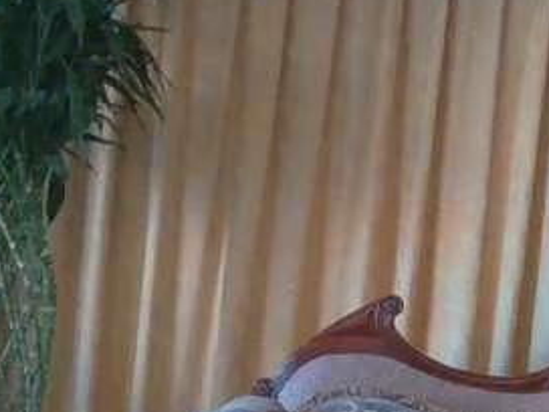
The distance between the lens and pixel column 356, row 35 is 270 cm.
Straight-line distance, pixel column 198, row 65 to pixel column 19, row 348: 113 cm.
From the camera's viewpoint, the farther of pixel column 19, row 348 and pixel column 176, row 75 is pixel column 176, row 75.
Looking through the camera, pixel column 116, row 174 is about 282 cm away.
